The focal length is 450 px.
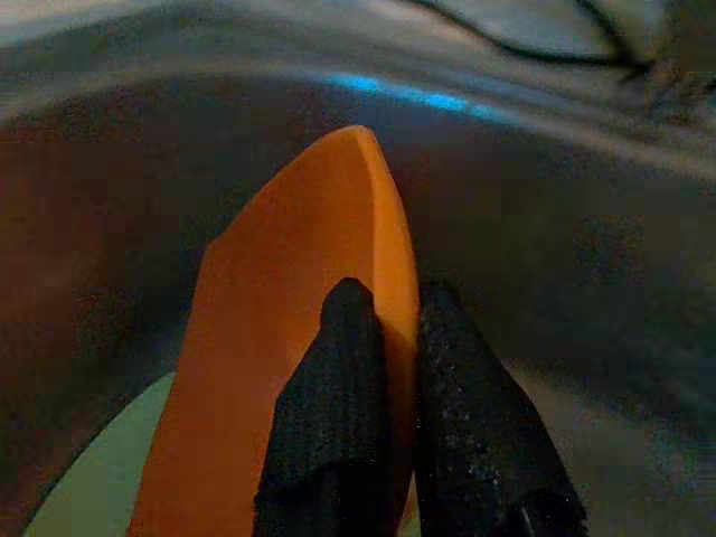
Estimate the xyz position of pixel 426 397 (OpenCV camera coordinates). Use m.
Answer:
(0.011, 0.020, 0.070)

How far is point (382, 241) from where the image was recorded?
0.10m

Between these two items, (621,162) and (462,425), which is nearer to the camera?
(462,425)

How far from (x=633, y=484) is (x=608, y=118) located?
0.689 feet

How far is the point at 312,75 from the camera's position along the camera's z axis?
0.23 m

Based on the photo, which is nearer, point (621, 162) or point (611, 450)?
point (621, 162)

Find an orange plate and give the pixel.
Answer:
[286,369]

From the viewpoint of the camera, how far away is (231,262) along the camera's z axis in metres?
0.23

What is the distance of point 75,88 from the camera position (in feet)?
0.61

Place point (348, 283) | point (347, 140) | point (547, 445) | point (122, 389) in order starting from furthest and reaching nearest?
point (122, 389)
point (347, 140)
point (348, 283)
point (547, 445)

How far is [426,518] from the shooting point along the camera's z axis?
67mm

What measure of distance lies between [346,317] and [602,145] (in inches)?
7.53

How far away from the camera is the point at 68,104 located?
0.18 m

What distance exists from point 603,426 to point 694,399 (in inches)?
2.03

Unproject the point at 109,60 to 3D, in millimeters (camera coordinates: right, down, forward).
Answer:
(-114, -97, 207)

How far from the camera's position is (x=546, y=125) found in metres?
0.22

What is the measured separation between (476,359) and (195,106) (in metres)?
0.20

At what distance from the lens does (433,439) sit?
6.5 cm
